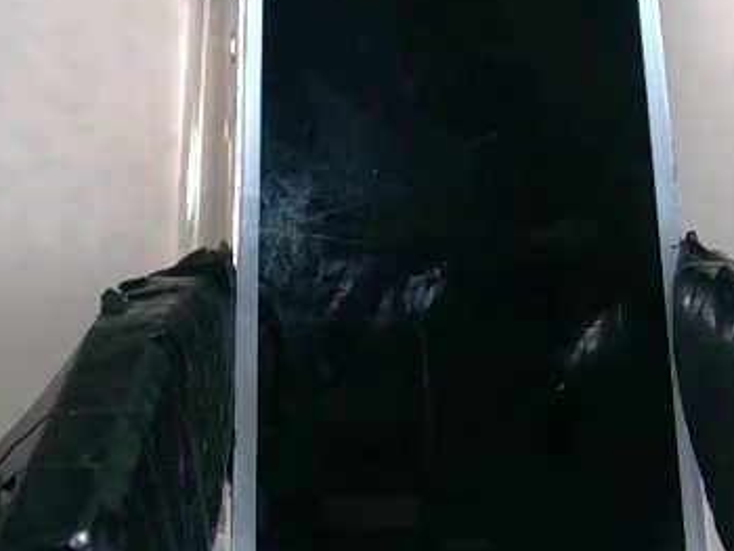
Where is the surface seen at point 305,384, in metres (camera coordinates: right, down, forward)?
(-0.007, 0.012, 0.095)

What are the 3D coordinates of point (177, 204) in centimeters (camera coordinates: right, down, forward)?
(-2.7, -1.0, 11.6)

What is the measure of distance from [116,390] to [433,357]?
1.61 inches

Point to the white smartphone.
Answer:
(454, 221)

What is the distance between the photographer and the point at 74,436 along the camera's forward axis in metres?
0.063

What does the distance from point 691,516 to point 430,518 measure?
30mm

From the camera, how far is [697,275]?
3.68 inches

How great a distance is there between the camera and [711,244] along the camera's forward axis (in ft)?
0.422

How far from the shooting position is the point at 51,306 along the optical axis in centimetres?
11.1

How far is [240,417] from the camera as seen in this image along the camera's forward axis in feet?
0.310

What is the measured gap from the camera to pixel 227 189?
118mm

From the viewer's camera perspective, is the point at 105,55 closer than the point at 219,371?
No

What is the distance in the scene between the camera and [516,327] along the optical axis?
9.8 cm

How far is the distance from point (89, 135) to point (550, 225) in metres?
0.065

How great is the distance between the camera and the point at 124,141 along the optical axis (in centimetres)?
11.6

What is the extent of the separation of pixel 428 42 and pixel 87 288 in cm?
5.6
